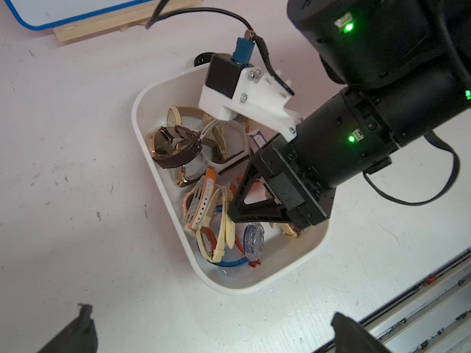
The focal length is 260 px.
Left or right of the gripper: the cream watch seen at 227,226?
right

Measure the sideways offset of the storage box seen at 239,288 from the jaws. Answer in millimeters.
27 mm to the right

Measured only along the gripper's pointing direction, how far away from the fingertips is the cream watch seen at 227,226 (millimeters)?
~163 mm

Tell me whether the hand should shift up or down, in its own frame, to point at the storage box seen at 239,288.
down

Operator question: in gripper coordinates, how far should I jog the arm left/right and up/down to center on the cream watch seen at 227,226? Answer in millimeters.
18 mm to the right, 71 mm down

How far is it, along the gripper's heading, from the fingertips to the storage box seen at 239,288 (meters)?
~0.11 m

